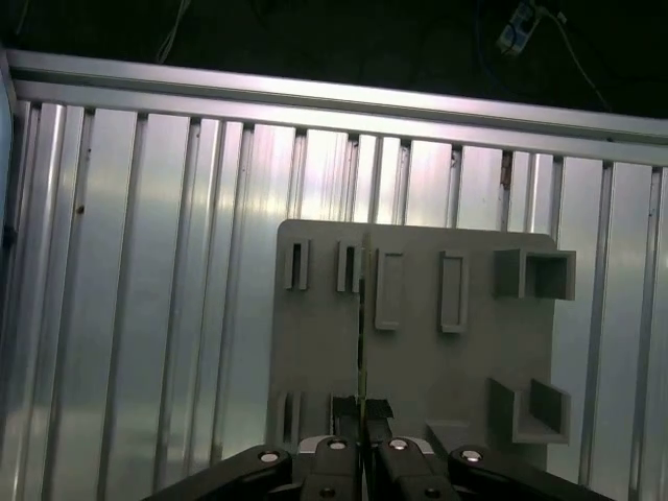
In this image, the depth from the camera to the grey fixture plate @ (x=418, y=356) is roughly 30.2 cm.
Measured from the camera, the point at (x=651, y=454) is 31.2 cm away.
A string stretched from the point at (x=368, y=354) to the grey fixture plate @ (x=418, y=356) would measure 3.6 cm.
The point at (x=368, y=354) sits 30.1 cm from the camera.
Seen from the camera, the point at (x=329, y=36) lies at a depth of 114.9 cm.
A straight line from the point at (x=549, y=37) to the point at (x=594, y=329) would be 118.0 cm long.
